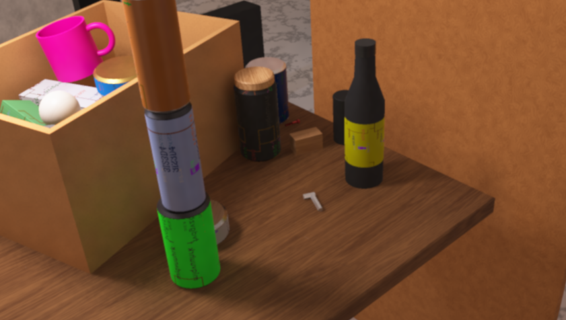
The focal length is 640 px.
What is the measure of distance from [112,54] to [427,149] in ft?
2.335

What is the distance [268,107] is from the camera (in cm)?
103.1

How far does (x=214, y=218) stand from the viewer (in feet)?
2.956

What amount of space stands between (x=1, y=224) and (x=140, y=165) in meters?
0.228

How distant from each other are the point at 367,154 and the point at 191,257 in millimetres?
321

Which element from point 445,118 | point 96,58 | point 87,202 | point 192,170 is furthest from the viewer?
point 445,118

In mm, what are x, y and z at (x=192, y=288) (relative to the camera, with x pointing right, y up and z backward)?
(-116, -165, -828)

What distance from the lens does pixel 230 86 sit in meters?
1.059

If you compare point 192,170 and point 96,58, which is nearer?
point 192,170

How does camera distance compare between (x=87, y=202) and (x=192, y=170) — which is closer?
(x=192, y=170)

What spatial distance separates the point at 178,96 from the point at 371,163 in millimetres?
385

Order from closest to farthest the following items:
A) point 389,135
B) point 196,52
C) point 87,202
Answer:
point 87,202 → point 196,52 → point 389,135

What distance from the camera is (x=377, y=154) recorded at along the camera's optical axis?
0.973 metres

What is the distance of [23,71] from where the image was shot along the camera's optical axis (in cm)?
104.9

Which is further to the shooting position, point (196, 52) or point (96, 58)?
point (96, 58)

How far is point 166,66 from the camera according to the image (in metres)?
0.669

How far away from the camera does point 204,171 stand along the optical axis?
41.43 inches

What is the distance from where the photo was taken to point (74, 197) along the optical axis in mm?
812

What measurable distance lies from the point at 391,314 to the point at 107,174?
118.0cm

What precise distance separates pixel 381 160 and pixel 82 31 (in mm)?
515

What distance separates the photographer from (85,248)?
2.792 feet

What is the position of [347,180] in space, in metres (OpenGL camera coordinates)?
(0.102, -0.032, -1.014)

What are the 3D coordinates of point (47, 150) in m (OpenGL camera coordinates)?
(-0.283, 0.012, -0.773)
